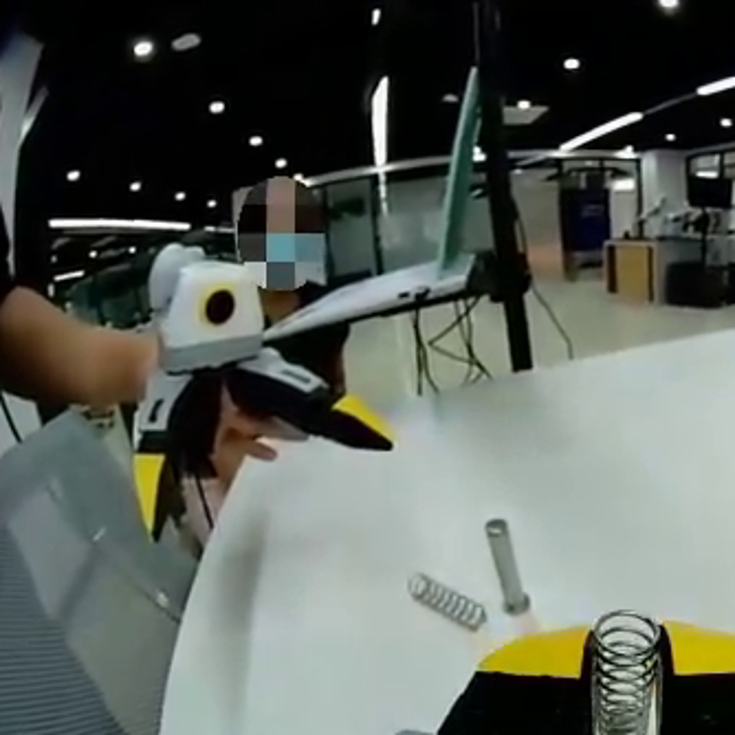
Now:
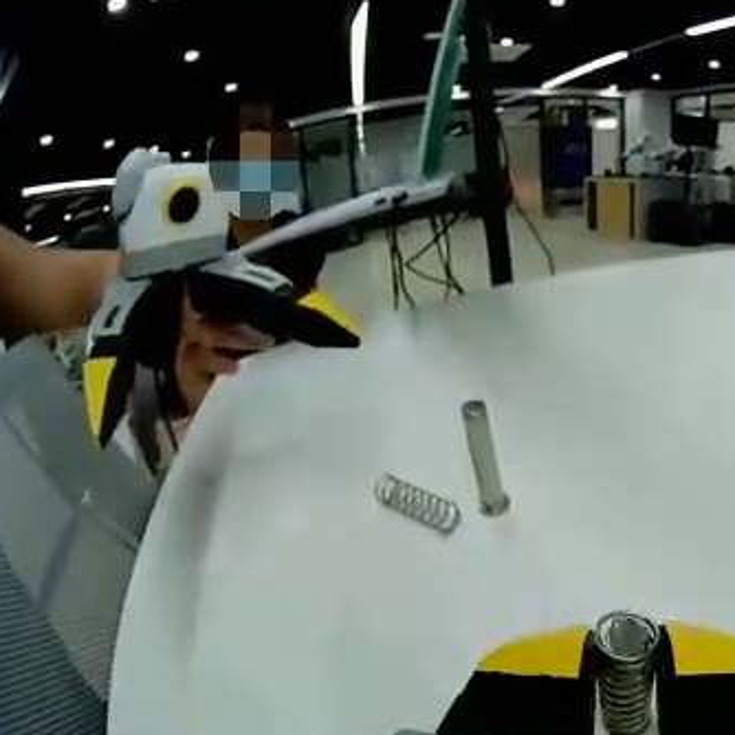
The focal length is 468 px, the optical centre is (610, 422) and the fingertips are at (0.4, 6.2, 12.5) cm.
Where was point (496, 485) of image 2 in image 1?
[517, 588]
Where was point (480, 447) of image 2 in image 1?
[503, 557]
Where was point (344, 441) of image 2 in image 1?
[377, 534]
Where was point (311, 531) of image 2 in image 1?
[347, 621]
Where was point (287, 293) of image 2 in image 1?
[322, 396]
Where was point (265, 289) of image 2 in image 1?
[300, 390]
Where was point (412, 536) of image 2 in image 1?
[442, 631]
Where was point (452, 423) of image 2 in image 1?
[476, 531]
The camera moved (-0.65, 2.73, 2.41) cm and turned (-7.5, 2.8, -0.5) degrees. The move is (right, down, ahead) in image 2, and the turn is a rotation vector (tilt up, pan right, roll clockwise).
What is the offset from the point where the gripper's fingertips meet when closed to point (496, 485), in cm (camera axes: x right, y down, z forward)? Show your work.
In image 1: (517, 588)
Lens distortion: too large to triangulate
Estimated depth ≈ 21.7 cm
Right of the camera = (x - centre x) * depth / focal length = (496 - 610) * 21.7 / 468 = -5.3 cm
Down from the camera = (y - centre y) * depth / focal length = (485 - 422) * 21.7 / 468 = 2.9 cm
Offset = (right, down, depth) - fingertips = (-5.3, 2.9, 21.7) - (0.4, 6.2, 12.5) = (-5.7, -3.3, 9.2) cm
Would closing now pinch that exact spot? no
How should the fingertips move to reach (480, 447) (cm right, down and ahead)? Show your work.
In image 1: (503, 557)
Lens distortion: too large to triangulate
Estimated depth ≈ 20.3 cm
Right of the camera ≈ -5.8 cm
Down from the camera ≈ 1.1 cm
Offset = (right, down, depth) - fingertips = (-5.8, 1.1, 20.3) - (0.4, 6.2, 12.5) = (-6.2, -5.1, 7.8) cm
Would closing now pinch that exact spot? no
